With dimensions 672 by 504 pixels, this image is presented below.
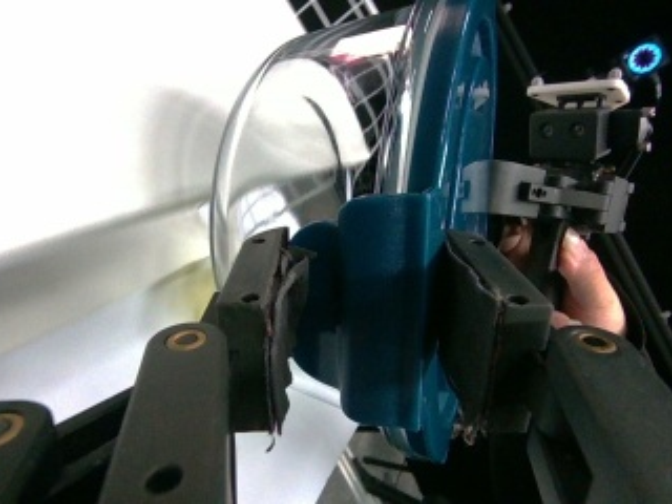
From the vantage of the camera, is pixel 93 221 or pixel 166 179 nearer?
pixel 93 221

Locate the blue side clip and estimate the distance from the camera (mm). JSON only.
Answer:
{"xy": [381, 305], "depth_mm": 96}

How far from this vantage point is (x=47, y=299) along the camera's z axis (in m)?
0.290

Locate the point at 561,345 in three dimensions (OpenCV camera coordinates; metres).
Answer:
(0.033, 0.014, 0.068)

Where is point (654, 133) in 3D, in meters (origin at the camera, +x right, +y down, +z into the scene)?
(0.695, -0.260, 1.012)

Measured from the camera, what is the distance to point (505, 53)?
105.5 centimetres

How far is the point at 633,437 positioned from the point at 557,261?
224 mm

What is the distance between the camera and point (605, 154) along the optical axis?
265 millimetres

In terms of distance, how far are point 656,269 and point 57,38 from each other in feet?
4.038

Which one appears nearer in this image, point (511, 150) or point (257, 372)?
point (257, 372)

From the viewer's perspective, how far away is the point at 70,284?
30.7 centimetres

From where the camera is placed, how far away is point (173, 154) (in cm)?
45.4

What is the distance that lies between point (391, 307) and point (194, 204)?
38.6 cm

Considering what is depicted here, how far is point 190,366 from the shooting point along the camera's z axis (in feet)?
0.210

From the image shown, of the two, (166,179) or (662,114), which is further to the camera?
(662,114)

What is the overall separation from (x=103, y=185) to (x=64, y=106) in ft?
0.249

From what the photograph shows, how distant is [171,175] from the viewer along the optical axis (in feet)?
1.432

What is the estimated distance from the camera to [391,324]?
9.6 centimetres
